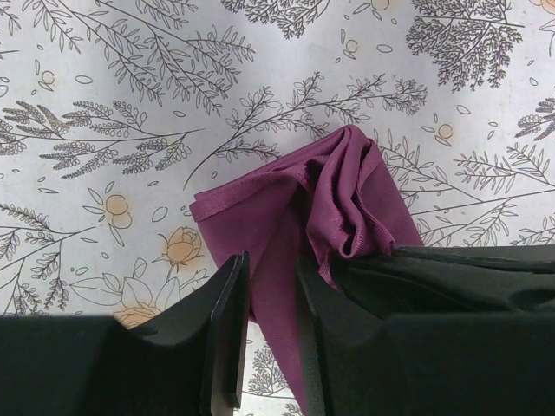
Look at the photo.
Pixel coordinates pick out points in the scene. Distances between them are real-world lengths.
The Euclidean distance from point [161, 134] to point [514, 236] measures 0.19 m.
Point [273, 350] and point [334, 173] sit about 0.10 m from each other.
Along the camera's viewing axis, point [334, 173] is 0.15 m out.
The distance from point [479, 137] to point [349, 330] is 0.16 m.
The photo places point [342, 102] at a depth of 0.19 m.
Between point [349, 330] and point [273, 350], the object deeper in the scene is point [273, 350].
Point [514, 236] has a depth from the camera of 0.20 m.
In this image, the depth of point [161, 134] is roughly 0.18 m.
